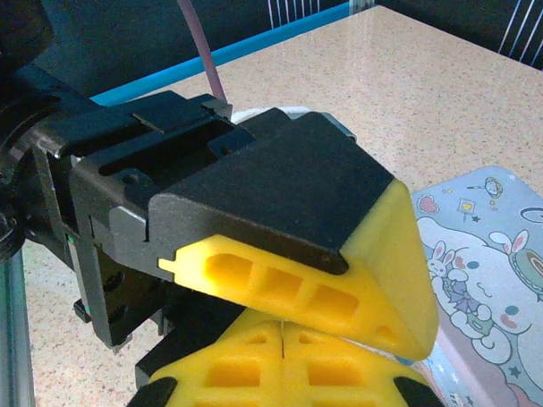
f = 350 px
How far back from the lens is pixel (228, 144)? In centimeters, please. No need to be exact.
9 centimeters.

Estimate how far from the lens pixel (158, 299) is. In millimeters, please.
123 millimeters.

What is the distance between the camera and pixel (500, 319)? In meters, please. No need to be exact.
0.20 meters.

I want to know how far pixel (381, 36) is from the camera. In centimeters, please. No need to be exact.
62 centimeters.

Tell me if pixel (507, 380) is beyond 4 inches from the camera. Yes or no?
Yes.

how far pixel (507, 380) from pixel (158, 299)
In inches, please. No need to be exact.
7 inches.

